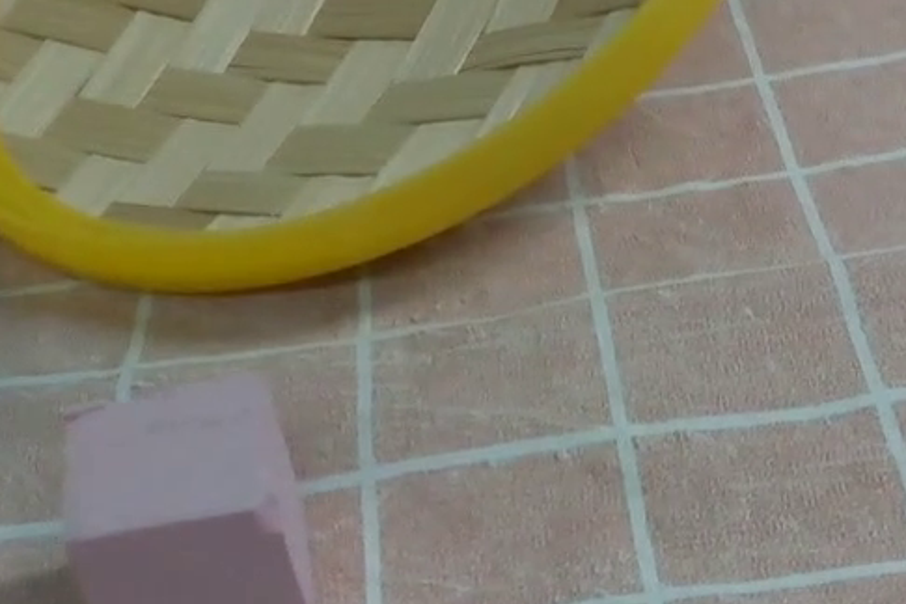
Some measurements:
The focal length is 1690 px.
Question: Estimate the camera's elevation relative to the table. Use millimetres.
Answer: 213

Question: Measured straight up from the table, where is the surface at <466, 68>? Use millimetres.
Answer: 23

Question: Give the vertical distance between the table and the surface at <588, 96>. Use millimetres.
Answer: 33

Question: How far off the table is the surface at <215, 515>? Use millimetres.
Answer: 34

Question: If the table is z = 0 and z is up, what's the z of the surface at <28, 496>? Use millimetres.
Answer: 0

